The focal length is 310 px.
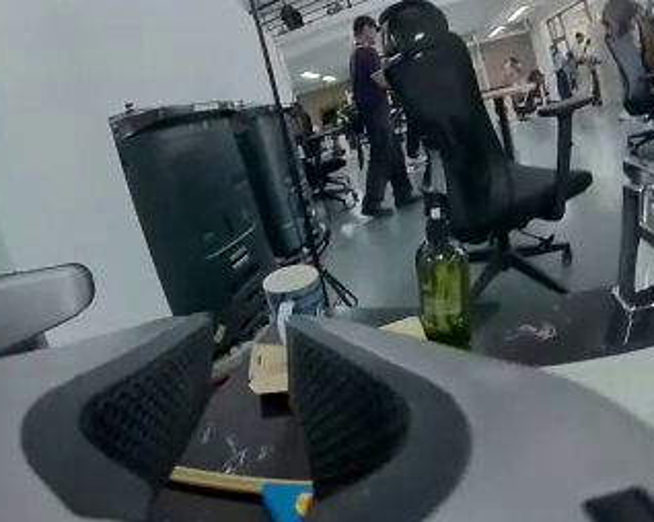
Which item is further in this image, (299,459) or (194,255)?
(194,255)

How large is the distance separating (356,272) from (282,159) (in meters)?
0.809

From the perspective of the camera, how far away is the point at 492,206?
99.4 centimetres

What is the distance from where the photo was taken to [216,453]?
295mm

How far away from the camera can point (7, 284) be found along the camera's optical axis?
0.085 m

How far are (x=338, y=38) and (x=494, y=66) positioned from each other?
3251mm

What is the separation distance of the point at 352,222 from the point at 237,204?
1617 mm

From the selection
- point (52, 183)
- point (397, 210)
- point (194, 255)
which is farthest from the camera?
point (397, 210)

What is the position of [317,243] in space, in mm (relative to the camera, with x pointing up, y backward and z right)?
(111, -2065, -57)

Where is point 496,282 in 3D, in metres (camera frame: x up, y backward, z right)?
(-0.119, -1.401, 0.748)

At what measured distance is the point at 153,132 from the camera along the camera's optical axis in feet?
2.726

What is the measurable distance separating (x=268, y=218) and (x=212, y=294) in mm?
767

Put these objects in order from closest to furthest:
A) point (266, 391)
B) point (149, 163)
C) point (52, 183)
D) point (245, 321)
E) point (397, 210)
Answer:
point (266, 391) < point (52, 183) < point (149, 163) < point (245, 321) < point (397, 210)

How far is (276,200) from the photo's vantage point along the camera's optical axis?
1.745 metres

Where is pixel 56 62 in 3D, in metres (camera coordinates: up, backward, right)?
(0.377, -0.381, -0.534)

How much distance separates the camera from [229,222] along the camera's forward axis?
115.4cm

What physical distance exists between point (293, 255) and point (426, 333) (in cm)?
152.3

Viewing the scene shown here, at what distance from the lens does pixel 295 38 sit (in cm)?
529.8

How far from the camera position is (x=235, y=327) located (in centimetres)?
118.5

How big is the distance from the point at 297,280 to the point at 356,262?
1.616 metres

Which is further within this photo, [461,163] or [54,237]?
[461,163]

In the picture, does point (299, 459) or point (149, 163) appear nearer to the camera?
point (299, 459)

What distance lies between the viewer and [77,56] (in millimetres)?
423
